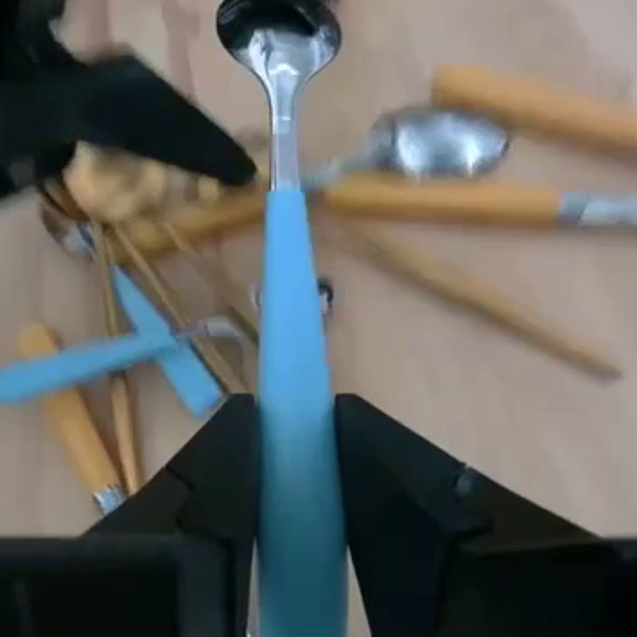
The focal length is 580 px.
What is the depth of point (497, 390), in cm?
20.5
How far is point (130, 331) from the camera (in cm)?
26.0
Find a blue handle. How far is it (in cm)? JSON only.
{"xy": [302, 517], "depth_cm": 9.0}
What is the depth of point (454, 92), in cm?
26.5
